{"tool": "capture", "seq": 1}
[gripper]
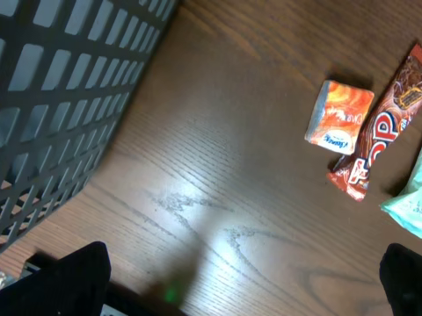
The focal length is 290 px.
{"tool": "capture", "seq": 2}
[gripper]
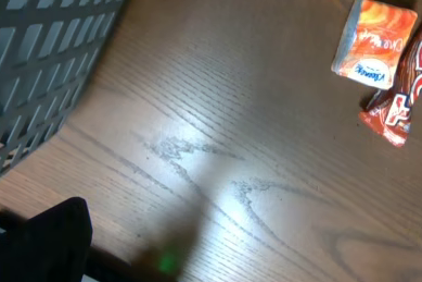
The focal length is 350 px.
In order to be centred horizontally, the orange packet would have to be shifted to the left.
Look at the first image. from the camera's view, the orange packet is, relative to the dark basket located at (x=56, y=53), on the right.
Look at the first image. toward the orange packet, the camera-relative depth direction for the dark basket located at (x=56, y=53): farther
